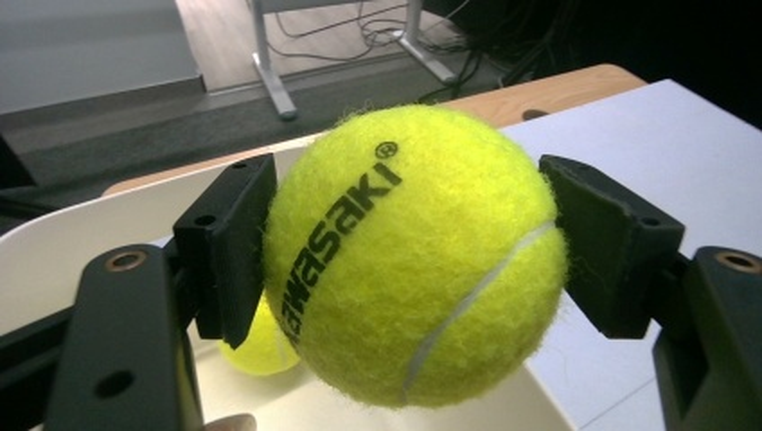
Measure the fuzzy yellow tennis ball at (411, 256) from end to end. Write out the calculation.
Actual size ~ 6.7 cm
Edges: (265, 256), (565, 256)
Apparent size = 565 - 265 = 300 px
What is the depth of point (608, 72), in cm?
66.7
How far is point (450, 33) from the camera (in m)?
2.235
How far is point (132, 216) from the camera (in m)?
0.197
